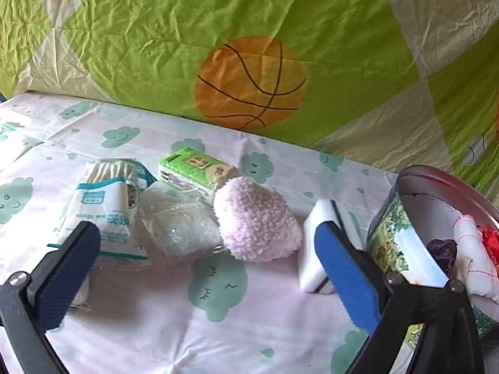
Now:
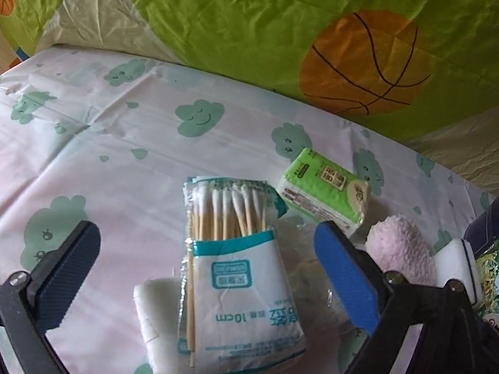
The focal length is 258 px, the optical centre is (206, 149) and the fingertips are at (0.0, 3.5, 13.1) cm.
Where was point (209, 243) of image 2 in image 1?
[86, 184]
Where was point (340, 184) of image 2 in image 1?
[203, 165]
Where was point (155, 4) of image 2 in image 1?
[92, 58]
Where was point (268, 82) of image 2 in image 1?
[175, 109]
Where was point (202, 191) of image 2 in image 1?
[95, 163]
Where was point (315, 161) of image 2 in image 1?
[187, 153]
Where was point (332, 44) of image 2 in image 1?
[212, 72]
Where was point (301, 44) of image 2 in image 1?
[190, 75]
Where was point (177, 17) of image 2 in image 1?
[106, 67]
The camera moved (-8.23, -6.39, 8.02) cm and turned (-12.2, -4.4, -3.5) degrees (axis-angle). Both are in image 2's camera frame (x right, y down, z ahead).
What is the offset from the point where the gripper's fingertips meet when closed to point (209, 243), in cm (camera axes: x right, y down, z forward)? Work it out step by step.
Match in image 1: (86, 184)
Lens distortion: noticeable, but triangulation still works here
With the camera's turn undone = (86, 184) rotated by (12.2, 4.4, 3.5) degrees = (110, 122)
Shift in y = 122 - 243 = -121 px
Pixels from centre = 122 - 149 = -27 px
Depth = (focal length * move down - pixels from centre * move ahead) / shift = (258 * (-6.39) - (-27) * 8.02) / (-121) = (-1648.62 - (-216.54)) / (-121) = -1432.08 / (-121) = 11.8 cm
Right of the camera: about 0.1 cm
Down from the camera: about 4.5 cm
From the fingertips = (right, down, depth) - fingertips = (0.1, 4.5, 11.8) - (0.0, 3.5, 13.1) = (0.1, 1.0, -1.3) cm
Is that point where the fingertips would close? yes
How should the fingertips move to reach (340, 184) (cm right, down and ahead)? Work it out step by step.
Match in image 1: (203, 165)
Lens distortion: too large to triangulate
Depth by eye: about 17.3 cm
Right of the camera: about 10.0 cm
Down from the camera: about 2.6 cm
From the fingertips = (right, down, depth) - fingertips = (10.0, 2.6, 17.3) - (0.0, 3.5, 13.1) = (10.0, -0.9, 4.2) cm
Is that point where the fingertips would close? no
